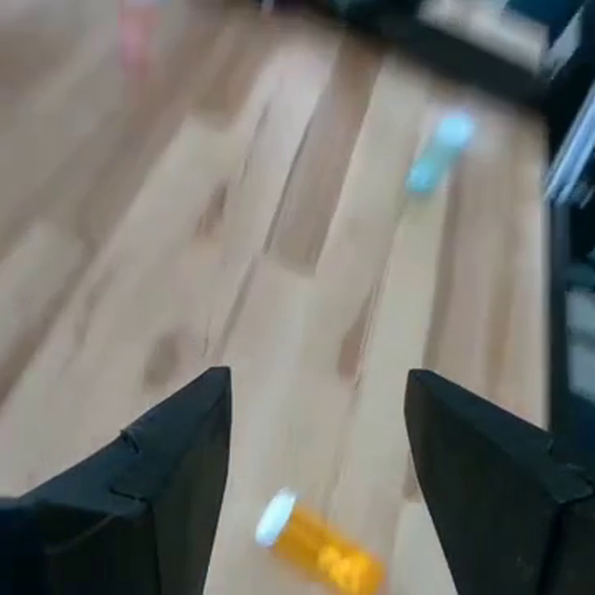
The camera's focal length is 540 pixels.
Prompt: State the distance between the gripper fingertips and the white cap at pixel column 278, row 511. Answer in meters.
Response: 0.179 meters

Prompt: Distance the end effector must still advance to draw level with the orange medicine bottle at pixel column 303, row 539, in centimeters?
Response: 11.6 centimeters

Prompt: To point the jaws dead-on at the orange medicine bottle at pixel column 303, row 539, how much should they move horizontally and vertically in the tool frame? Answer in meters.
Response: right: 0.001 meters; down: 0.149 meters

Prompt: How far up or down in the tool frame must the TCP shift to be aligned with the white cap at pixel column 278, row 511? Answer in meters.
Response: down: 0.134 meters

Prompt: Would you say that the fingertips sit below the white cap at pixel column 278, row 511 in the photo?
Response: no

